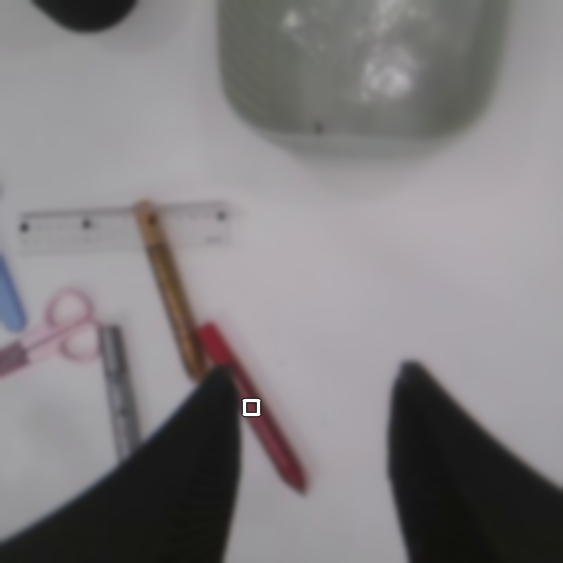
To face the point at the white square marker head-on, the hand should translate 4 cm to the left and 18 cm down.
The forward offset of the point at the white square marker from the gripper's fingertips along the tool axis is 21 cm.
